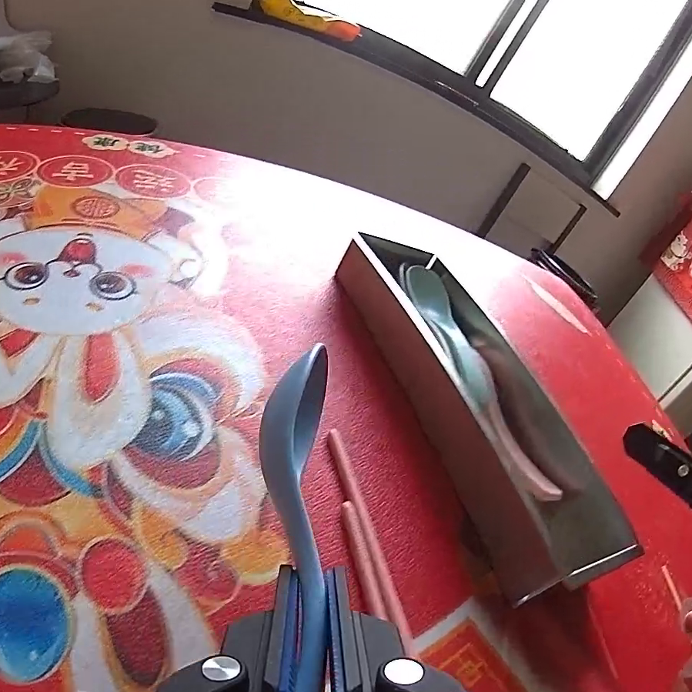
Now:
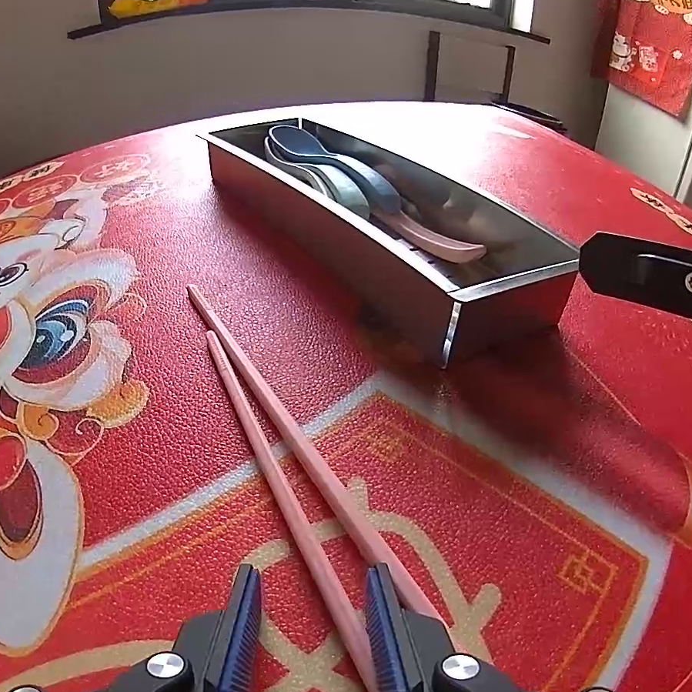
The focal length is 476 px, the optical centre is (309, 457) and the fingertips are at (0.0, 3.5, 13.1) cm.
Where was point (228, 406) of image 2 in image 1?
[359, 603]
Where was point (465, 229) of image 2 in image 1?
[548, 461]
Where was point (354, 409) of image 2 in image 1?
[451, 632]
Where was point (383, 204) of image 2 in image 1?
[493, 407]
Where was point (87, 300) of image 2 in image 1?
[212, 386]
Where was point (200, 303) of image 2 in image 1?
[340, 460]
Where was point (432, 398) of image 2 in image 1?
[501, 633]
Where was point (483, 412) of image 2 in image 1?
[531, 653]
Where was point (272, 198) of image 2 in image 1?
[408, 350]
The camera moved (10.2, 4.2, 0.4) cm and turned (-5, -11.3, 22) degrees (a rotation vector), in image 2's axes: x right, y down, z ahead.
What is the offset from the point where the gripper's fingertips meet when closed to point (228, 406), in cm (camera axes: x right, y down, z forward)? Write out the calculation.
Match in image 1: (359, 603)
Lens distortion: small
Without the rotation = (359, 603) rotated by (5, 11.3, -22) degrees = (499, 518)
Parallax in x = 499 - 228 = 271 px
Pixels from centre = 499 - 309 = 190 px
Depth = (focal length · move right - pixels from centre · move ahead) / parallax = (476 · 10.2 - 190 · 0.4) / 271 = (4855.2 - 76) / 271 = 4779.2 / 271 = 17.6 cm
Right of the camera = (x - centre x) · depth / focal length = (228 - 309) · 17.6 / 476 = -3.0 cm
Down from the camera = (y - centre y) · depth / focal length = (406 - 457) · 17.6 / 476 = -1.9 cm
From the fingertips = (right, down, depth) - fingertips = (-3.0, -1.9, 17.6) - (0.0, 3.5, 13.1) = (-3.0, -5.4, 4.5) cm
Would the fingertips close on that exact spot? no
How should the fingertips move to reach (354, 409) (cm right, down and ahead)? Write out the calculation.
Match in image 1: (451, 632)
Lens distortion: too large to triangulate
Depth ≈ 17.2 cm
Right of the camera = (x - centre x) · depth / focal length = (354 - 309) · 17.2 / 476 = 1.6 cm
Down from the camera = (y - centre y) · depth / focal length = (409 - 457) · 17.2 / 476 = -1.7 cm
From the fingertips = (right, down, depth) - fingertips = (1.6, -1.7, 17.2) - (0.0, 3.5, 13.1) = (1.6, -5.2, 4.1) cm
Would the fingertips close on that exact spot? no
